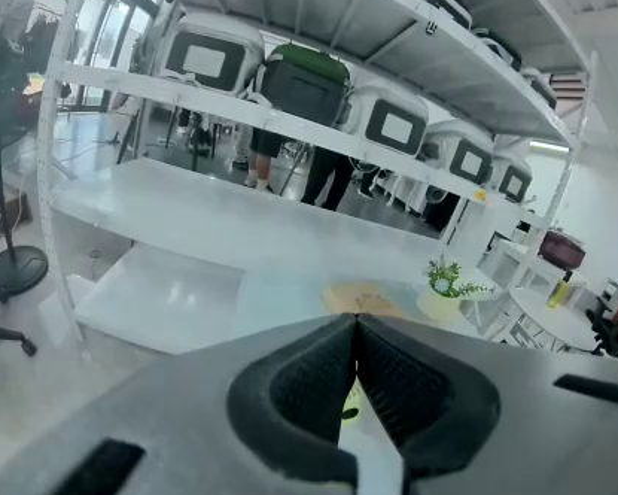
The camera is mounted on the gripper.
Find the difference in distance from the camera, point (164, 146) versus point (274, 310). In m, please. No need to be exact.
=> 2.31 meters.
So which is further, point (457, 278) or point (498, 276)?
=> Point (498, 276).
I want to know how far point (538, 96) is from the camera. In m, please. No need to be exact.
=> 0.42 meters.
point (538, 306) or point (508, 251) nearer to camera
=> Point (538, 306).
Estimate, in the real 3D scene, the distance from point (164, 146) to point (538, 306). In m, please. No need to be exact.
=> 4.10 meters.
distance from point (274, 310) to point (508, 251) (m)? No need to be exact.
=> 1.83 meters.
